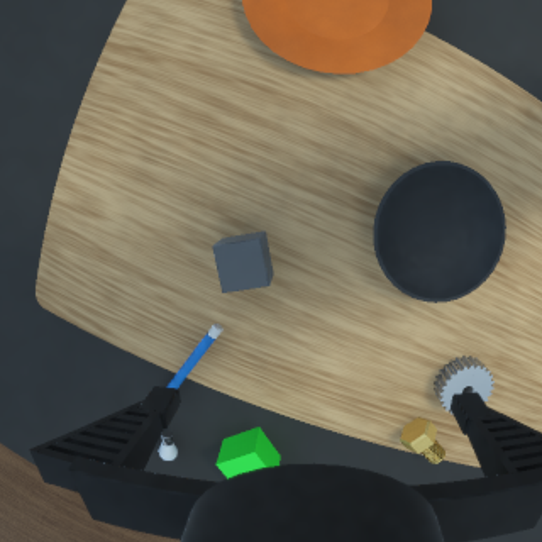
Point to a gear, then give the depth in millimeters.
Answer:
(463,376), 300 millimeters

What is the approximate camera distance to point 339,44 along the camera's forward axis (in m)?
0.257

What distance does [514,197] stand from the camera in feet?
0.911

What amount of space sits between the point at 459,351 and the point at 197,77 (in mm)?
334

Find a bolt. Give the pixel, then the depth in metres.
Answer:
(422,439), 0.308 metres

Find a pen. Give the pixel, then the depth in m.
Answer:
(195, 356), 0.330 m

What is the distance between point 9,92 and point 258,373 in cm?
37.8

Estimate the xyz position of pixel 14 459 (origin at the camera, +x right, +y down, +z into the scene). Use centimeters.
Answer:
(-149.5, 105.1, 165.2)

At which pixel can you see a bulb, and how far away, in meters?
[168,446], 0.356 meters

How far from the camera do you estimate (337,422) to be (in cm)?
34.5

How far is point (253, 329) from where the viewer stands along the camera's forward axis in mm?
328

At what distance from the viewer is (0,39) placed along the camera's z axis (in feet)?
0.933

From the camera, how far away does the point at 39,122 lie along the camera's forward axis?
0.994ft

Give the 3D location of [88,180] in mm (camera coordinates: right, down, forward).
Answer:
(-165, -79, 309)

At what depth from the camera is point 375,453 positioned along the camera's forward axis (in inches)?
13.98

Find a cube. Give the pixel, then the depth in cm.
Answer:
(243, 261), 27.6 cm

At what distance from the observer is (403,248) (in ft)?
0.967

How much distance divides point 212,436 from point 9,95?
40.8 centimetres

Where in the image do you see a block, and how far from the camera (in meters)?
(246, 453), 0.323 meters
